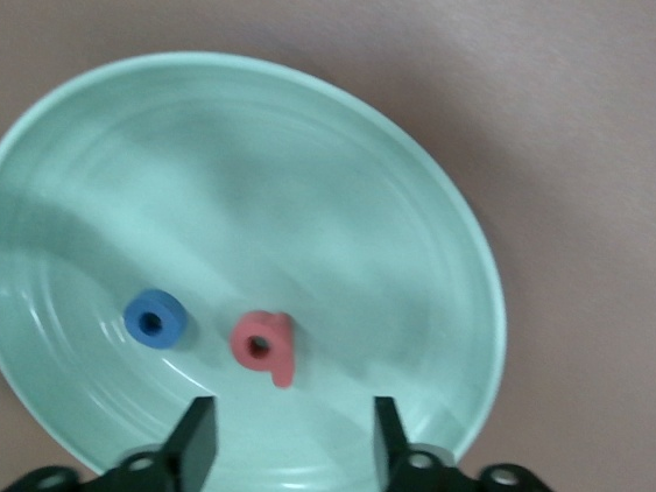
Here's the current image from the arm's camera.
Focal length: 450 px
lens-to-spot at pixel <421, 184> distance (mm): 145
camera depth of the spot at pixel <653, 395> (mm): 183
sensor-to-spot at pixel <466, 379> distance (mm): 165
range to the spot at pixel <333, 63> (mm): 150
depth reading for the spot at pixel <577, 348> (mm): 179
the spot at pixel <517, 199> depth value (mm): 160
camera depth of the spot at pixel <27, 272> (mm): 179
